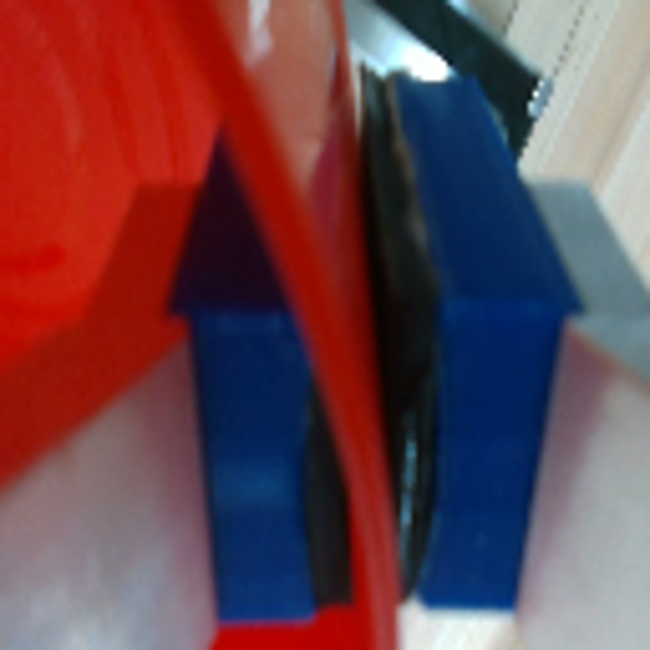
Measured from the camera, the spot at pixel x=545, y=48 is 11.3 inches away.
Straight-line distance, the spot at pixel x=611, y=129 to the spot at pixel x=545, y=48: 1.9 inches.
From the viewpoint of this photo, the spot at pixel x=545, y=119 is 11.8 inches away.
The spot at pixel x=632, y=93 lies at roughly 11.8 inches from the camera.
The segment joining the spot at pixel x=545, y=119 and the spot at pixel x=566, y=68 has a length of 0.7 inches.
